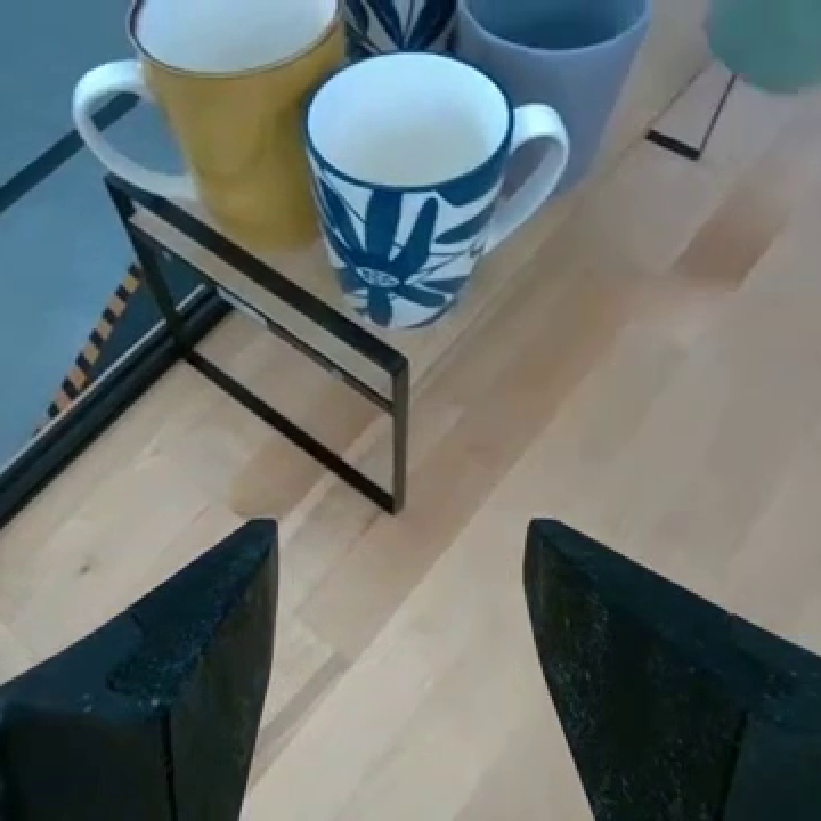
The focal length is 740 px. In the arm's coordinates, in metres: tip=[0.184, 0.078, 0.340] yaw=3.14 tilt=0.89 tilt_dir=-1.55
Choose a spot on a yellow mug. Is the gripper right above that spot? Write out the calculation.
Yellow mug: at (240, 55)
Spot straight below the gripper: (372, 774)
Offset right in the picture ~ -0.052 m
Offset up in the picture ~ 0.261 m
Picture right, in the arm's axes = (cos(yaw), sin(yaw)) = (cos(3.14), sin(3.14)) = (-1.000, 0.002)
Picture up, in the arm's axes = (-sin(yaw), cos(yaw)) = (-0.002, -1.000)
Move = offset right * picture right + offset up * picture up = -0.052 * (-1.000, 0.002) + 0.261 * (-0.002, -1.000) = (0.051, -0.261) m
New position = tip + move = (0.184, 0.078) + (0.051, -0.261) = (0.235, -0.183) m
Length of the move = sqrt(0.051**2 + (-0.261)**2) = 0.266 m
Lined up (within 0.02 m)? 0.266 >= 0.02, so no
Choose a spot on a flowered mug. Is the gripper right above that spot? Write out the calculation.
Flowered mug: at (418, 128)
Spot straight below the gripper: (372, 774)
Offset right in the picture ~ 0.023 m
Offset up in the picture ~ 0.212 m
Picture right, in the arm's axes = (cos(yaw), sin(yaw)) = (cos(3.14), sin(3.14)) = (-1.000, 0.002)
Picture up, in the arm's axes = (-sin(yaw), cos(yaw)) = (-0.002, -1.000)
Move = offset right * picture right + offset up * picture up = 0.023 * (-1.000, 0.002) + 0.212 * (-0.002, -1.000) = (-0.023, -0.212) m
New position = tip + move = (0.184, 0.078) + (-0.023, -0.212) = (0.161, -0.134) m
Length of the move = sqrt((-0.023)**2 + (-0.212)**2) = 0.213 m
Lined up (within 0.02 m)? 0.213 >= 0.02, so no
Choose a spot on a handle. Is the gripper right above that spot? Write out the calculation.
Handle: at (112, 78)
Spot straight below the gripper: (372, 774)
Offset right in the picture ~ -0.111 m
Offset up in the picture ~ 0.263 m
Picture right, in the arm's axes = (cos(yaw), sin(yaw)) = (cos(3.14), sin(3.14)) = (-1.000, 0.002)
Picture up, in the arm's axes = (-sin(yaw), cos(yaw)) = (-0.002, -1.000)
Move = offset right * picture right + offset up * picture up = -0.111 * (-1.000, 0.002) + 0.263 * (-0.002, -1.000) = (0.110, -0.263) m
New position = tip + move = (0.184, 0.078) + (0.110, -0.263) = (0.294, -0.185) m
Length of the move = sqrt(0.110**2 + (-0.263)**2) = 0.285 m
Lined up (within 0.02 m)? 0.285 >= 0.02, so no
